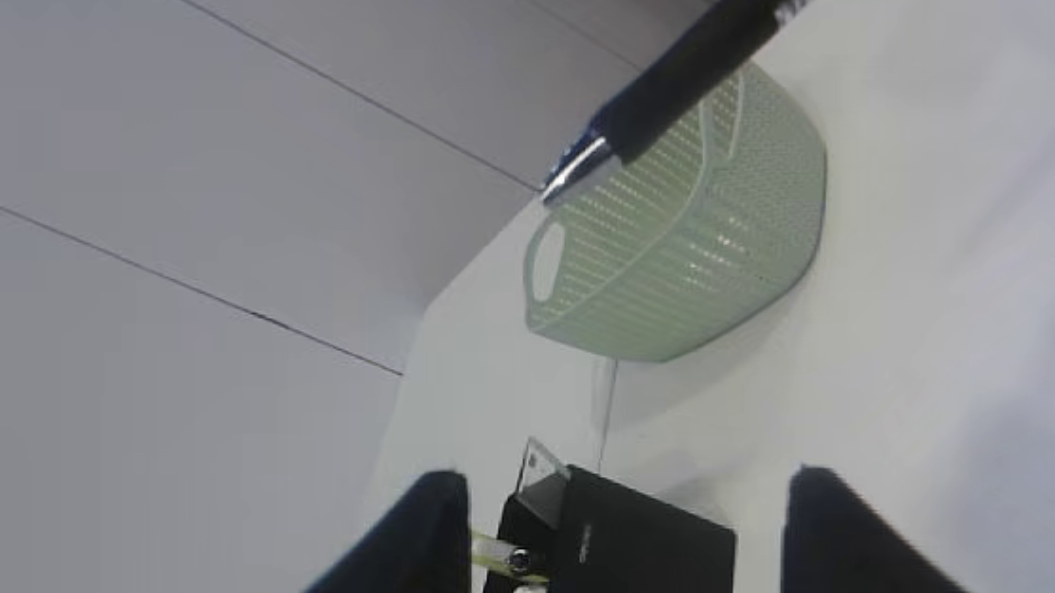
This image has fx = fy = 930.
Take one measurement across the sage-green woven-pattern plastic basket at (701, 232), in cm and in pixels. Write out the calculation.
Actual size ≈ 20.4 cm
Edge pixels: (554, 338), (819, 138)
Apparent size = √((819 - 554)² + (338 - 138)²) = 332 px
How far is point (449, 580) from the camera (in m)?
0.11
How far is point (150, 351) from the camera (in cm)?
107.7
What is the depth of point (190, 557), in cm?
101.8
